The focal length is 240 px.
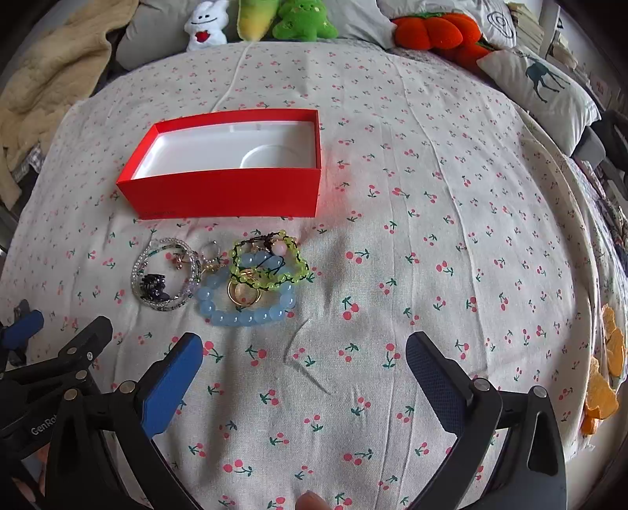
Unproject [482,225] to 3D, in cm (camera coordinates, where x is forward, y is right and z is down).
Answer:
(20.9, 19.0, -4.3)

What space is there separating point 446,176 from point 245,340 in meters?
0.272

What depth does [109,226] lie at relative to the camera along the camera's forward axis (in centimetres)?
19.5

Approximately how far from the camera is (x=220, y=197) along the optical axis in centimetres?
18.4

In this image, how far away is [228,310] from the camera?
0.172 metres

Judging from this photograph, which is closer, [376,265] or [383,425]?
[383,425]

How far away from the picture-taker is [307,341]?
0.520 ft

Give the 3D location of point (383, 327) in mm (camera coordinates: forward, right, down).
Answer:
(164, 55, 45)

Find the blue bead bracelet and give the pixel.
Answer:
(243, 316)

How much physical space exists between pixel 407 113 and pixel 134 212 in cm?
39.7

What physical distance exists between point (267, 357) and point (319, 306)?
53 millimetres

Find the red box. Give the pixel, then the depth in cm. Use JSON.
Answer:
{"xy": [227, 192], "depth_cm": 18.0}

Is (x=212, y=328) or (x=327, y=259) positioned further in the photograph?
(x=327, y=259)

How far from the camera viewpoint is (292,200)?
19.2 cm

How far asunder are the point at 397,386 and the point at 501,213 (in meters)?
0.239

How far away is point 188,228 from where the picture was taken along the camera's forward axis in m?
0.200

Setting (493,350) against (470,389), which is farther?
(493,350)

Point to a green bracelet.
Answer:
(271,270)

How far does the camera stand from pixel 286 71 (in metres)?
0.313

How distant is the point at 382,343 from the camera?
0.514 feet
